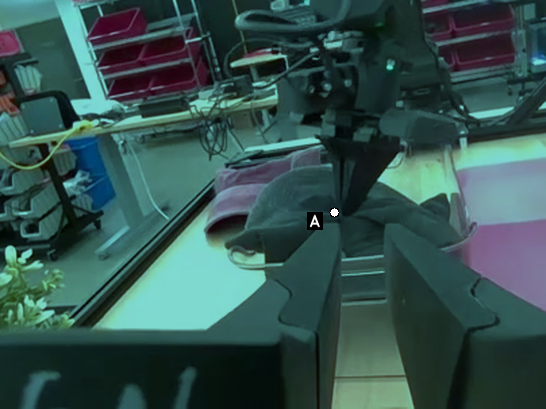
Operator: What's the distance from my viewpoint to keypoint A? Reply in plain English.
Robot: I'd estimate 41.5 centimetres.
